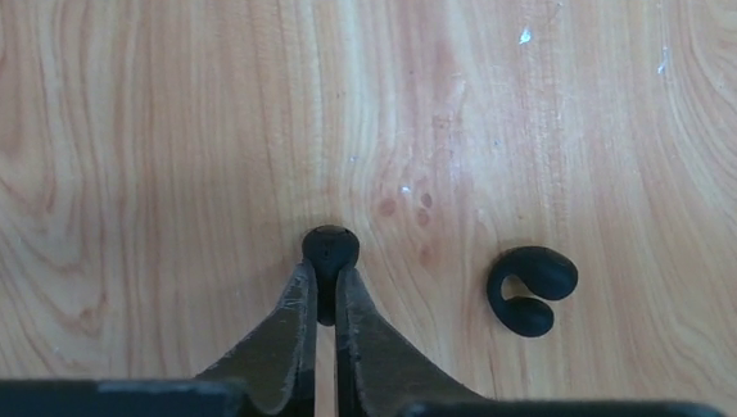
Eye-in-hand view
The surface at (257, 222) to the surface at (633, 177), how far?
0.109m.
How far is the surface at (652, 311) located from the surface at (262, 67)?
0.140m.
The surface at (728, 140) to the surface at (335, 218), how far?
0.115m.
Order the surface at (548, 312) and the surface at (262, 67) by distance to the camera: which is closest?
The surface at (262, 67).
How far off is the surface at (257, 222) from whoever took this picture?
0.155m.
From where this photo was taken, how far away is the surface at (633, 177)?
0.165m.
